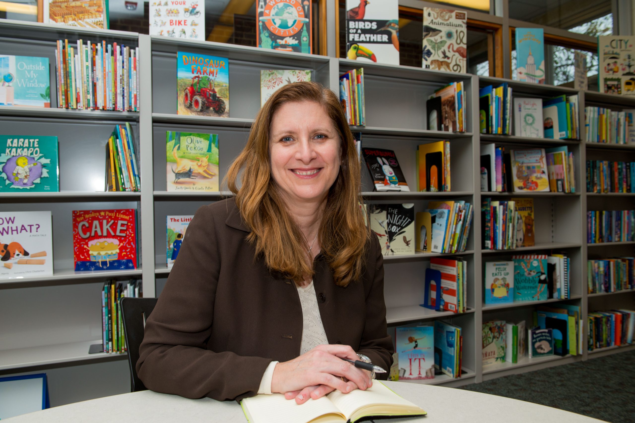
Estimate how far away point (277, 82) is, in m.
2.381
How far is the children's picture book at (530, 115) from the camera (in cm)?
304.5
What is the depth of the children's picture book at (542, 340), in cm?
306.6
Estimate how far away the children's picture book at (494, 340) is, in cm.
293.0
